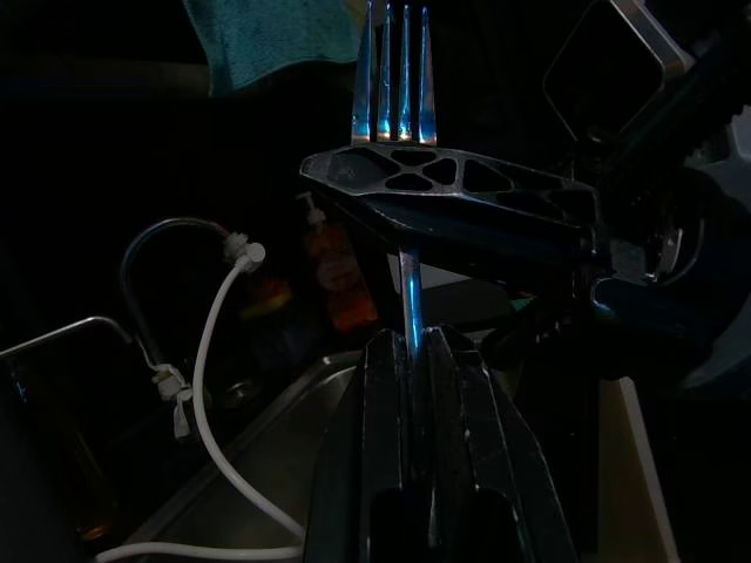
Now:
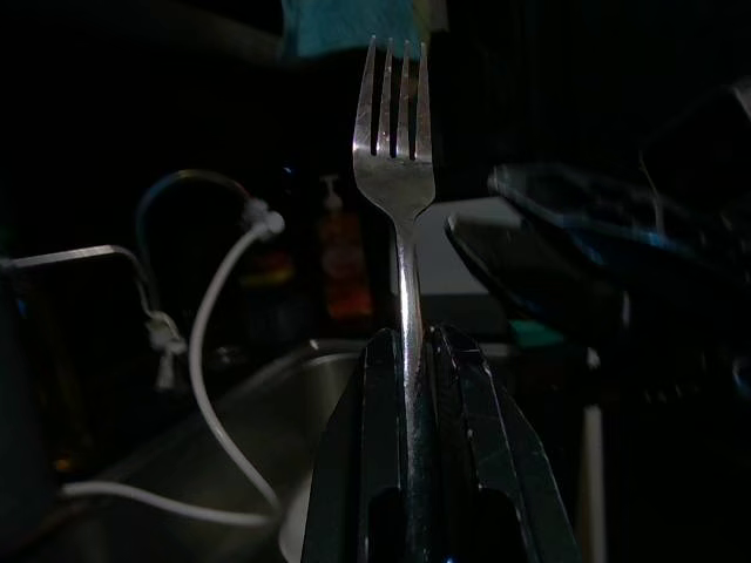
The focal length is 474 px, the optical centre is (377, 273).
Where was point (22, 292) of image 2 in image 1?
[20, 376]
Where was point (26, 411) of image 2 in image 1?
[42, 492]
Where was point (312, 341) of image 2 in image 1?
[325, 358]
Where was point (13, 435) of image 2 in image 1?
[33, 519]
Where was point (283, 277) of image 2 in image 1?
[281, 301]
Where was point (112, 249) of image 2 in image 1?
[91, 319]
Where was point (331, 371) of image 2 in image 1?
[345, 385]
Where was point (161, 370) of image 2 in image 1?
[175, 419]
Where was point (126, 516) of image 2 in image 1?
out of view
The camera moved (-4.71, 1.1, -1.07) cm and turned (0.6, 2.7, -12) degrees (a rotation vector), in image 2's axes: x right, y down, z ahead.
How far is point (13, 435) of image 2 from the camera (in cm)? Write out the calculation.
In image 1: (33, 519)
Lens distortion: small
With the camera's turn undone = (33, 519) rotated by (-0.6, -2.7, 12) degrees = (-51, 452)
Shift in x = -51 - 13 = -64 px
Pixels from centre = -51 - 377 = -428 px
Depth = (focal length × move right - pixels from centre × move ahead) / shift = (474 × (-4.71) - (-428) × (-1.07)) / (-64) = (-2232.54 - 457.96) / (-64) = -2690.5 / (-64) = 42.0 cm
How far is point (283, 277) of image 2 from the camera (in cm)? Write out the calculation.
In image 1: (281, 301)
Lens distortion: small
With the camera's turn undone = (281, 301) rotated by (-0.6, -2.7, 12) degrees = (253, 283)
Shift in x = 253 - 283 = -30 px
Pixels from centre = 253 - 377 = -124 px
Depth = (focal length × move right - pixels from centre × move ahead) / shift = (474 × (-4.71) - (-124) × (-1.07)) / (-30) = (-2232.54 - 132.68) / (-30) = -2365.22 / (-30) = 78.8 cm
